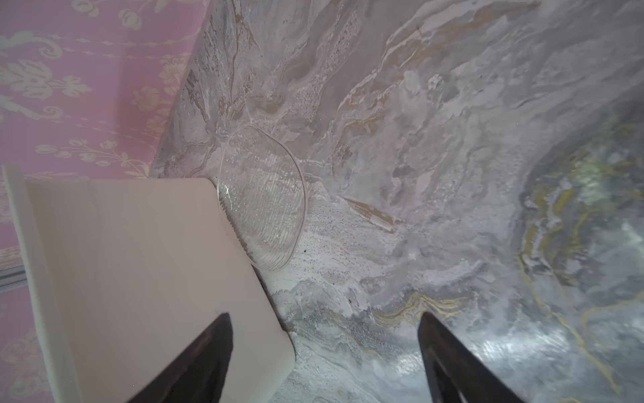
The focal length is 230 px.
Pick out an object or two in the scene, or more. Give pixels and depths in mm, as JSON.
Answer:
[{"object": "wall", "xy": [101, 87], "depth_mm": 329}]

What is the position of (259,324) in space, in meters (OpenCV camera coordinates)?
(-0.075, 0.138, 0.261)

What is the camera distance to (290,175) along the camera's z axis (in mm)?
244

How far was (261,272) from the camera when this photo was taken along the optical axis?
0.300 m

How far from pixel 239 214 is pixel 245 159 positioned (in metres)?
0.072

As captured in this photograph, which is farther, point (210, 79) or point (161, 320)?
point (210, 79)

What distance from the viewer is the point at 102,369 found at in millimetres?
158

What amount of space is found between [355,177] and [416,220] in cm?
6.0

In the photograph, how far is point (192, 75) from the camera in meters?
0.332

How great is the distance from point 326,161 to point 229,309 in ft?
0.602

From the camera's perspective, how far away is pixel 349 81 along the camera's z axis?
19.1cm

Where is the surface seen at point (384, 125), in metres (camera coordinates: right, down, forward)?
(0.047, -0.052, 0.178)

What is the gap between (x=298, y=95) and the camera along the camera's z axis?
224mm

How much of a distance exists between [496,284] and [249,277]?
0.253 metres

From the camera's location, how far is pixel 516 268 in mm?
142

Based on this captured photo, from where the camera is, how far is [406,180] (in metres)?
0.174

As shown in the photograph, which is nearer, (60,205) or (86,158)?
(60,205)

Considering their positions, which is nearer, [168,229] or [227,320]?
[227,320]
